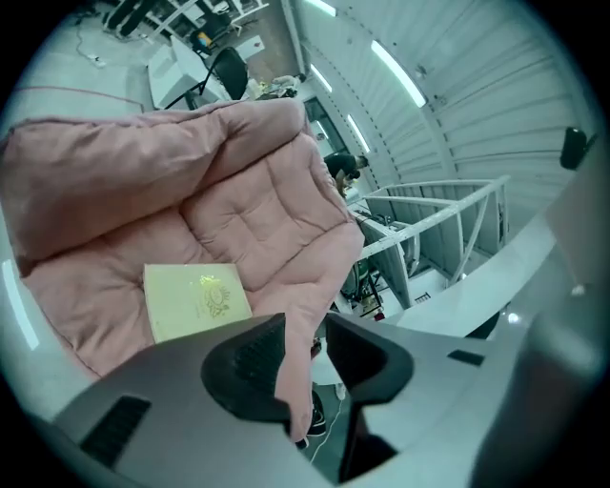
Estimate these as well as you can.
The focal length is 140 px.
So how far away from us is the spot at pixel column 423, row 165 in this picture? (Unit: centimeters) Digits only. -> 223.9
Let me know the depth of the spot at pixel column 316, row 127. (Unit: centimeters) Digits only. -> 430.5
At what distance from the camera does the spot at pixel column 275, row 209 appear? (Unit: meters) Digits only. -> 0.482
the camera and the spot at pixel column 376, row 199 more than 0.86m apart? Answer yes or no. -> yes
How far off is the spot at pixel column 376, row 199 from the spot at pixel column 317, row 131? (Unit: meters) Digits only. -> 4.238
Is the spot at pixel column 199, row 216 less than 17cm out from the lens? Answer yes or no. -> no
